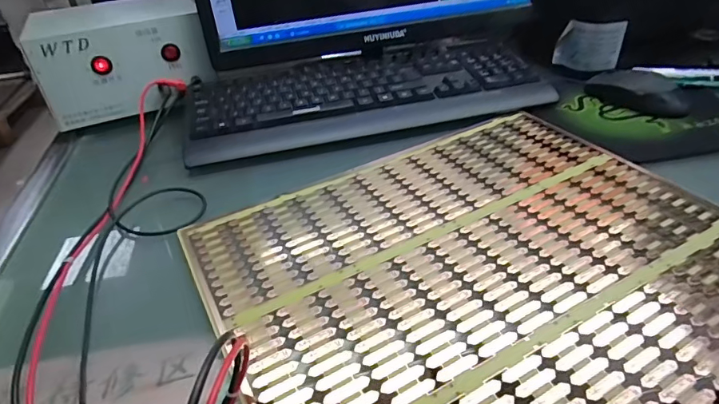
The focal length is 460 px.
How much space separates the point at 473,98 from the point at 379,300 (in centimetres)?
32.4

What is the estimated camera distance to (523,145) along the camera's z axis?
49.3 cm

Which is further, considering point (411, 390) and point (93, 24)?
point (93, 24)

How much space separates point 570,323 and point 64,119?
0.592m

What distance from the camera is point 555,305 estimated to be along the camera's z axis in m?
0.322

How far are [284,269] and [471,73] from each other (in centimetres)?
36.7

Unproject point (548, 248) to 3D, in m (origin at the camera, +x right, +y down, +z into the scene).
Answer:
(0.149, 0.037, 0.367)

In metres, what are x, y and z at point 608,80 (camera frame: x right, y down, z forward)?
(0.309, -0.151, 0.577)

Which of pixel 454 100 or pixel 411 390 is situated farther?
pixel 454 100

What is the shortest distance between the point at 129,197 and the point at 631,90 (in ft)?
1.891

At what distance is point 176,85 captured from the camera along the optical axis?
1.928 ft

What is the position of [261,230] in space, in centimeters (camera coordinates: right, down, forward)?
(-8.6, 2.5, 40.6)

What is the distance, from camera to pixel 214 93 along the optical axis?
1.877 ft

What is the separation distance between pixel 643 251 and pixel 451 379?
0.636 feet

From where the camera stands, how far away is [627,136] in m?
0.510

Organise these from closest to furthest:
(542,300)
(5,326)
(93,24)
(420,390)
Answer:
(420,390) → (542,300) → (5,326) → (93,24)

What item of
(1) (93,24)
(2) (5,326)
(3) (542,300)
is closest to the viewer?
(3) (542,300)

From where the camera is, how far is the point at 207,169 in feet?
1.687

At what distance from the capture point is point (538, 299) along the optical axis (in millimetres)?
325

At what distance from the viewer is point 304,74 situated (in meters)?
0.599

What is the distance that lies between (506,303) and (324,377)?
0.135 metres

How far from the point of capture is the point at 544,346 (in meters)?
0.295

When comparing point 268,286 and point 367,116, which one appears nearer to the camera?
point 268,286
